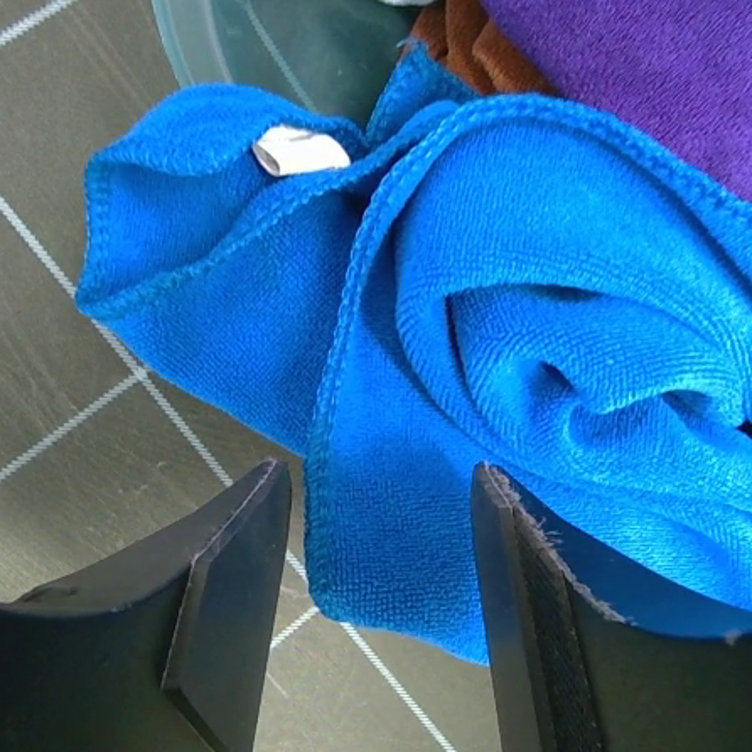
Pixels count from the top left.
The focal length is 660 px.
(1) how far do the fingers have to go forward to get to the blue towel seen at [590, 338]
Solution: around 1.7 cm
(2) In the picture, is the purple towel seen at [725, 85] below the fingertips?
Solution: no
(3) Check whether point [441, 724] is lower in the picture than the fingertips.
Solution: yes
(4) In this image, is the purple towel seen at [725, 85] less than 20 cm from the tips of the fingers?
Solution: yes
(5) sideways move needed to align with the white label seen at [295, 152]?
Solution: left 1.9 cm
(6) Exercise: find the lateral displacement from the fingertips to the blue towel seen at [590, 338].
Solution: right 4.5 cm
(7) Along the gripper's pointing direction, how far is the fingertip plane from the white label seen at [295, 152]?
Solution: around 5.9 cm
